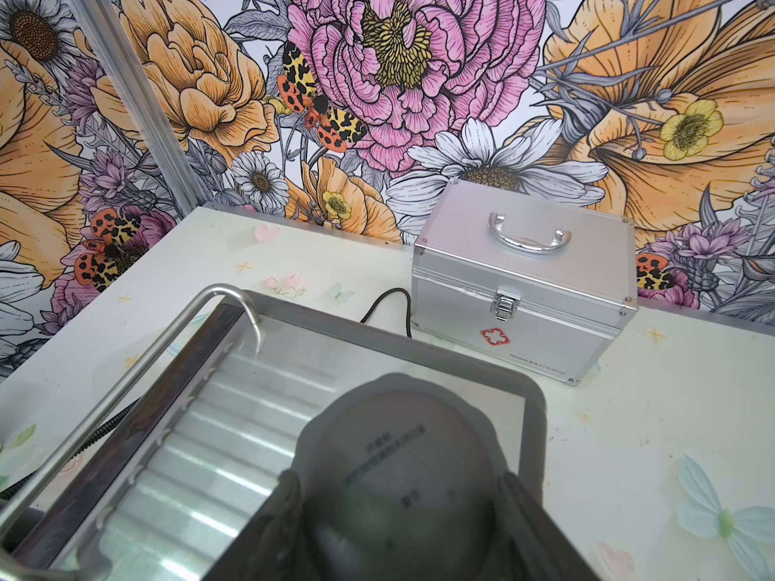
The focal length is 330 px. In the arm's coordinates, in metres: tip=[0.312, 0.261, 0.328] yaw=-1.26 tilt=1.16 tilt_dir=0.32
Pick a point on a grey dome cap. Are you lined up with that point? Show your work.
Grey dome cap: pixel (396, 450)
Where the gripper would land if it went straight down: (401, 487)
Offset right in the picture ≈ -0.001 m
Offset up in the picture ≈ 0.009 m
Picture right, in the arm's axes = (cos(yaw), sin(yaw)) = (cos(-1.26), sin(-1.26)) = (0.306, -0.952)
Picture up, in the arm's axes = (-sin(yaw), cos(yaw)) = (0.952, 0.306)
Move = offset right · picture right + offset up · picture up = -0.001 · (0.306, -0.952) + 0.009 · (0.952, 0.306) = (0.008, 0.004) m
Target = tip + move = (0.312, 0.261) + (0.008, 0.004) = (0.320, 0.265) m
Length of the move = √(0.008² + 0.004²) = 0.009 m
Lined up (within 0.02 m)? 0.009 < 0.02, so yes
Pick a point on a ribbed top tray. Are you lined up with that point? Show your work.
Ribbed top tray: pixel (220, 450)
Where the gripper would land if it went straight down: (401, 487)
Offset right in the picture ≈ -0.088 m
Offset up in the picture ≈ 0.027 m
Picture right, in the arm's axes = (cos(yaw), sin(yaw)) = (cos(-1.26), sin(-1.26)) = (0.306, -0.952)
Picture up, in the arm's axes = (-sin(yaw), cos(yaw)) = (0.952, 0.306)
Move = offset right · picture right + offset up · picture up = -0.088 · (0.306, -0.952) + 0.027 · (0.952, 0.306) = (-0.001, 0.092) m
Target = tip + move = (0.312, 0.261) + (-0.001, 0.092) = (0.311, 0.353) m
Length of the move = √((-0.001)² + 0.092²) = 0.092 m
Lined up (within 0.02 m)? 0.092 ≥ 0.02, so no
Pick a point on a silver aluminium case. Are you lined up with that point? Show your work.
Silver aluminium case: pixel (524, 295)
Where the gripper would land if it went straight down: (401, 487)
Offset right in the picture ≈ 0.144 m
Offset up in the picture ≈ 0.238 m
Picture right, in the arm's axes = (cos(yaw), sin(yaw)) = (cos(-1.26), sin(-1.26)) = (0.306, -0.952)
Picture up, in the arm's axes = (-sin(yaw), cos(yaw)) = (0.952, 0.306)
Move = offset right · picture right + offset up · picture up = 0.144 · (0.306, -0.952) + 0.238 · (0.952, 0.306) = (0.271, -0.064) m
Target = tip + move = (0.312, 0.261) + (0.271, -0.064) = (0.583, 0.197) m
Length of the move = √(0.271² + (-0.064)²) = 0.278 m
Lined up (within 0.02 m)? 0.278 ≥ 0.02, so no
